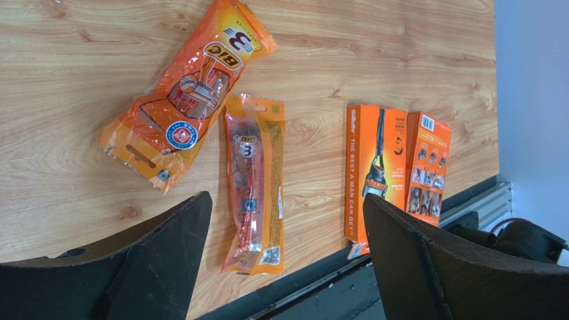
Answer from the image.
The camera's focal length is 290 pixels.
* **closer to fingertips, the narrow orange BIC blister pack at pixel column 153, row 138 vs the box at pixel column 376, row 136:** the narrow orange BIC blister pack
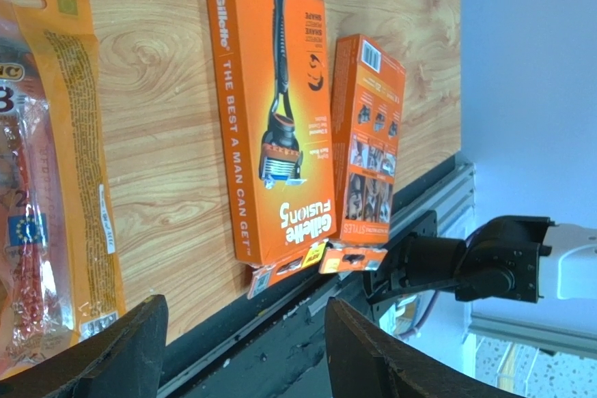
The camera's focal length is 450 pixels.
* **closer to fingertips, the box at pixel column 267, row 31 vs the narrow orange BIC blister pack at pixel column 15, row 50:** the narrow orange BIC blister pack
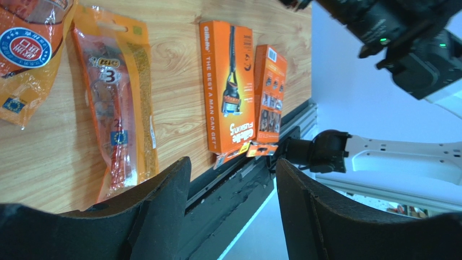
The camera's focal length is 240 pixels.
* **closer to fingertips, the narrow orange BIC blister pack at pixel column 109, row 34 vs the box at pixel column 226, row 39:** the narrow orange BIC blister pack
